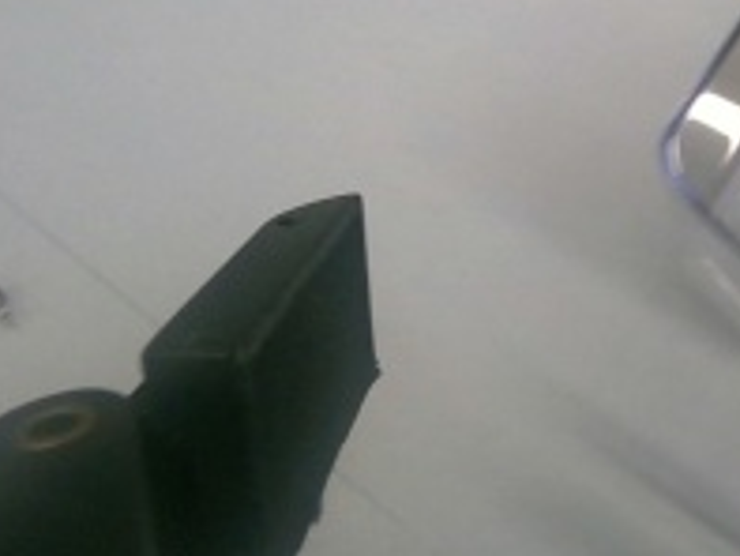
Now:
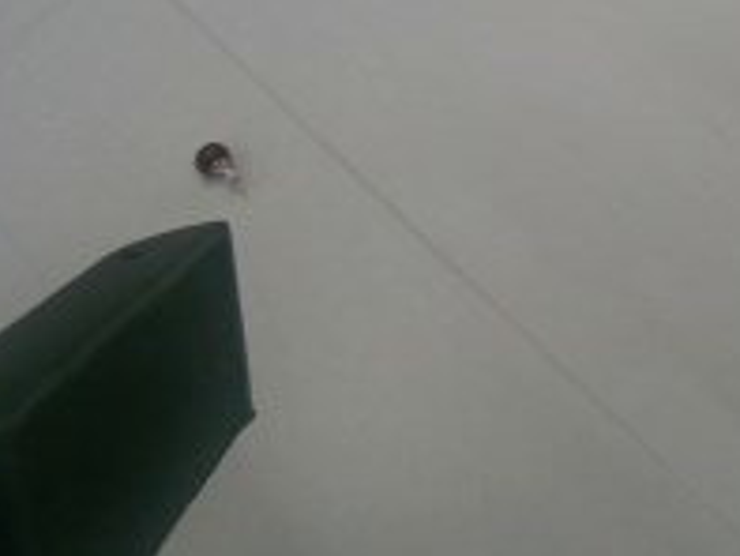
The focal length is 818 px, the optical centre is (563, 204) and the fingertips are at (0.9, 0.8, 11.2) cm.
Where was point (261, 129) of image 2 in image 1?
[30, 264]
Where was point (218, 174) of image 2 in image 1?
out of view
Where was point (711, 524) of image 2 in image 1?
out of view
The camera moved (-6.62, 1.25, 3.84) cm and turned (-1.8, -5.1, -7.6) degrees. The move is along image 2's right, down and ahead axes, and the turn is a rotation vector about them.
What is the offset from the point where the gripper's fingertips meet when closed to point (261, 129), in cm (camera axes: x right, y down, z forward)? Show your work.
In image 1: (30, 264)
Lens distortion: small
Corrected for the turn = (30, 264) rotated by (1.8, 5.1, 7.6) degrees = (127, 173)
Parallax in x = 127 - 261 = -134 px
Pixels from centre = 127 - 563 = -436 px
Depth = (focal length * move right - pixels from centre * move ahead) / parallax = (818 * (-6.62) - (-436) * 3.84) / (-134) = (-5415.16 - (-1674.24)) / (-134) = -3740.92 / (-134) = 27.9 cm
Right of the camera = (x - centre x) * depth / focal length = (261 - 563) * 27.9 / 818 = -10.3 cm
Down from the camera = (y - centre y) * depth / focal length = (129 - 204) * 27.9 / 818 = -2.6 cm
From the fingertips = (right, down, depth) - fingertips = (-10.3, -2.6, 27.9) - (0.9, 0.8, 11.2) = (-11.2, -3.4, 16.7) cm
Between the fingers? no
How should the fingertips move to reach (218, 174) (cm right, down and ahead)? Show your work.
In image 1: out of view, so can't triangulate
Estimated depth: about 26.0 cm
Right of the camera = (x - centre x) * depth / focal length = (218 - 563) * 26.0 / 818 = -11.0 cm
Down from the camera = (y - centre y) * depth / focal length = (174 - 204) * 26.0 / 818 = -1.0 cm
From the fingertips = (right, down, depth) - fingertips = (-11.0, -1.0, 26.0) - (0.9, 0.8, 11.2) = (-11.9, -1.8, 14.8) cm
Between the fingers? no
